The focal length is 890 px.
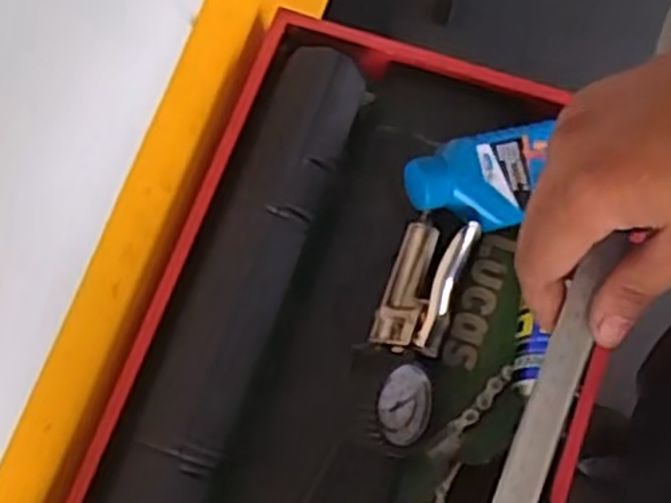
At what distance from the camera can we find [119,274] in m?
0.66

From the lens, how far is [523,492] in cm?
36.0

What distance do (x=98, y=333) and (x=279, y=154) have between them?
189 millimetres

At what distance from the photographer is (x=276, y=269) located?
27.14 inches

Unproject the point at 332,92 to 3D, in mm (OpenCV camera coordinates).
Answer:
(-1, -127, 720)

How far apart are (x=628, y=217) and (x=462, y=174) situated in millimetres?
333

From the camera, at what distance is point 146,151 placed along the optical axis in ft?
2.19

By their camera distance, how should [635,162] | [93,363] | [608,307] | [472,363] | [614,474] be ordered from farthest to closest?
[614,474] → [472,363] → [93,363] → [608,307] → [635,162]

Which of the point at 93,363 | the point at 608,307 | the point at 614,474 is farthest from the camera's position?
the point at 614,474

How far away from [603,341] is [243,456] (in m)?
0.36

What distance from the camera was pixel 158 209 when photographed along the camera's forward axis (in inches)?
26.71

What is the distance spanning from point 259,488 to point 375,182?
257 millimetres

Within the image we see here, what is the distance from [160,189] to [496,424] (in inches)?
12.17

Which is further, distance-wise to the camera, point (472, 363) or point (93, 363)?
point (472, 363)

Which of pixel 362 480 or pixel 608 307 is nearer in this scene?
pixel 608 307

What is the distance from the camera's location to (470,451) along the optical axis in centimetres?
66.9

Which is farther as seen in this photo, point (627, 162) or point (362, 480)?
point (362, 480)

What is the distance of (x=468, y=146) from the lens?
66.5cm

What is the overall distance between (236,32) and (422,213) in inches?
8.31

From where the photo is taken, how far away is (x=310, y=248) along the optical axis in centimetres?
70.1

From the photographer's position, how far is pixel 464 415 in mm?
685

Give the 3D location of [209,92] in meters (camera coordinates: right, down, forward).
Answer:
(-0.095, -0.121, 0.696)

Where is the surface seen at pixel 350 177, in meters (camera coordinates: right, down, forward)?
(0.013, -0.060, 0.717)
